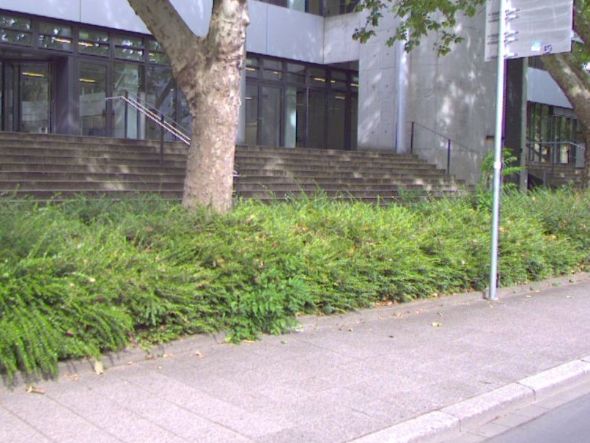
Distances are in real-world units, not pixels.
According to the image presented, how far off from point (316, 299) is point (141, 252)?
6.68ft

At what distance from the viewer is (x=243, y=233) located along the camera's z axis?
6477 millimetres

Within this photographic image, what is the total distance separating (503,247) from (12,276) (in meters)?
7.08

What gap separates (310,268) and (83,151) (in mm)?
8664

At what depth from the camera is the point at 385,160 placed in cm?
2198

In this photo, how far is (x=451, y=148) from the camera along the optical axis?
24.8m

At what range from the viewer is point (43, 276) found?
4.67 m

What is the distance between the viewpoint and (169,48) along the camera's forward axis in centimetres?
667

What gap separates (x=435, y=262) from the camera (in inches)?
334

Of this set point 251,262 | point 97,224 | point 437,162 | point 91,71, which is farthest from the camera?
point 91,71

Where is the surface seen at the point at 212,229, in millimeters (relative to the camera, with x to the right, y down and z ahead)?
(-762, 75, 6619)

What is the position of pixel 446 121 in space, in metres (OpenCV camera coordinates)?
(4.83, -3.15, 24.76)

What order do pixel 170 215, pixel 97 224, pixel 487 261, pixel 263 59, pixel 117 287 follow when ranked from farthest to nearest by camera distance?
pixel 263 59 → pixel 487 261 → pixel 170 215 → pixel 97 224 → pixel 117 287

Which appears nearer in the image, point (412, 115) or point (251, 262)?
point (251, 262)

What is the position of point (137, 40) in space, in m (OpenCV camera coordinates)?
(-4.83, -5.34, 21.74)

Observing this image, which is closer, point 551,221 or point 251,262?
point 251,262

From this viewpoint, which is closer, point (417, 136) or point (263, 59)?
point (417, 136)

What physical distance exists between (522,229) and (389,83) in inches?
608

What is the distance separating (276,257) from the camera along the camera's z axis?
255 inches

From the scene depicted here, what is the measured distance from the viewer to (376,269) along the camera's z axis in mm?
7581

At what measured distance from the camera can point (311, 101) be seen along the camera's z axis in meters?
30.0

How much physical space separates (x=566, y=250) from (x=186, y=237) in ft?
21.5

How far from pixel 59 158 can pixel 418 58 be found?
1471 centimetres
